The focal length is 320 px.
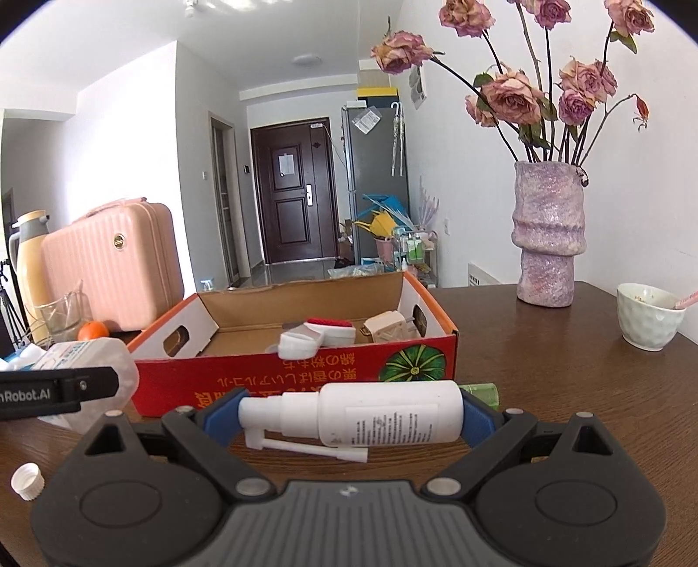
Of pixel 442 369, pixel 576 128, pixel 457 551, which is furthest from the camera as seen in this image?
pixel 576 128

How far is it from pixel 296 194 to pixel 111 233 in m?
4.367

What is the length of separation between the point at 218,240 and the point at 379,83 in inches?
99.05

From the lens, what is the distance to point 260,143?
4169 mm

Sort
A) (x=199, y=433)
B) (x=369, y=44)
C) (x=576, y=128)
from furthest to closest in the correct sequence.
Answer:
(x=369, y=44) → (x=576, y=128) → (x=199, y=433)

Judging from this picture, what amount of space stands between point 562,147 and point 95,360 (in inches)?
23.01

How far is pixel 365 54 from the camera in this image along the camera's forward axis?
274.8 cm

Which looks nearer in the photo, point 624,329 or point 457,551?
point 457,551

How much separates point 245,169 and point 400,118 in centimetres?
241.3

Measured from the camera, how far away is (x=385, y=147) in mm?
2696

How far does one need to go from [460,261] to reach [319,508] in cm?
169.5

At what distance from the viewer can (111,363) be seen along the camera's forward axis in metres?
0.161

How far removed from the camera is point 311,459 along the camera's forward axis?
23.3 cm

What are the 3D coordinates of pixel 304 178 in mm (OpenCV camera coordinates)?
(-665, -1981, 4387)

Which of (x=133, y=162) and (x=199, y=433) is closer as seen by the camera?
(x=199, y=433)

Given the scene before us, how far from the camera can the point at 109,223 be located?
42.7 cm

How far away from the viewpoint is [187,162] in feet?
8.094

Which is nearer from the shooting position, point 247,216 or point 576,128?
point 576,128

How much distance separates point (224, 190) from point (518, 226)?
3.780 meters

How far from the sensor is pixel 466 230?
58.35 inches

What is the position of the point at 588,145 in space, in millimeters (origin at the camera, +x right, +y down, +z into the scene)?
(515, -367, 488)

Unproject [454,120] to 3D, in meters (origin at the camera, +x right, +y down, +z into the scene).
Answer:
(0.521, -0.978, 1.354)

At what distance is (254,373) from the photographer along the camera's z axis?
0.261 m
